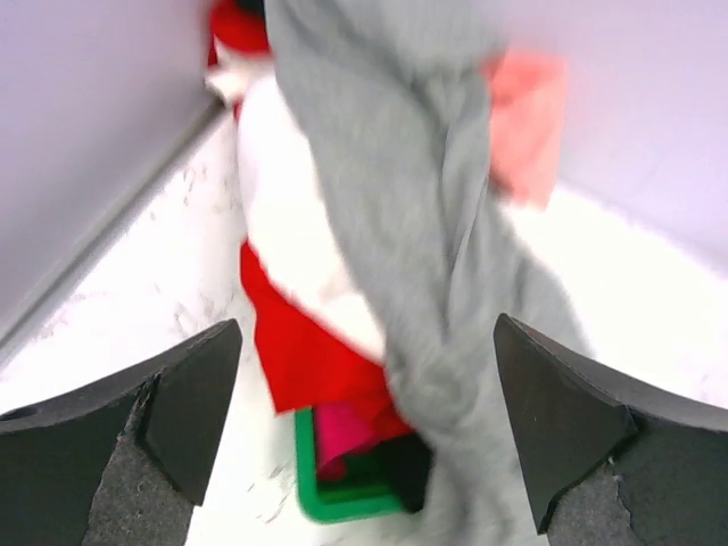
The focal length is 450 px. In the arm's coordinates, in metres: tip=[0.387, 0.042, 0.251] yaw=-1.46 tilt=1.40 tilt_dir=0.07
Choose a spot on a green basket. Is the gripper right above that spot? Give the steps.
Green basket: at (360, 495)
Where the gripper would land: (304, 432)
Offset right in the picture ≈ 0.043 m
Offset up in the picture ≈ -0.038 m
Picture right, in the arm's axes = (cos(yaw), sin(yaw)) = (cos(-1.46), sin(-1.46)) = (0.111, -0.994)
Picture up, in the arm's axes = (-sin(yaw), cos(yaw)) = (0.994, 0.111)
Move = offset right × picture right + offset up × picture up = 0.043 × (0.111, -0.994) + (-0.038) × (0.994, 0.111) = (-0.033, -0.047) m
Target = tip + move = (0.387, 0.042) + (-0.033, -0.047) = (0.354, -0.005) m
Length of the move = √((-0.033)² + (-0.047)²) = 0.057 m
Lined up (within 0.02 m)? 0.057 ≥ 0.02, so no
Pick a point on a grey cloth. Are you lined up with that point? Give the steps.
Grey cloth: at (380, 80)
Where the gripper would land: (304, 432)
Offset right in the picture ≈ 0.041 m
Offset up in the picture ≈ 0.292 m
Picture right, in the arm's axes = (cos(yaw), sin(yaw)) = (cos(-1.46), sin(-1.46)) = (0.111, -0.994)
Picture up, in the arm's axes = (-sin(yaw), cos(yaw)) = (0.994, 0.111)
Move = offset right × picture right + offset up × picture up = 0.041 × (0.111, -0.994) + 0.292 × (0.994, 0.111) = (0.295, -0.008) m
Target = tip + move = (0.387, 0.042) + (0.295, -0.008) = (0.682, 0.034) m
Length of the move = √(0.295² + (-0.008)²) = 0.295 m
Lined up (within 0.02 m)? 0.295 ≥ 0.02, so no
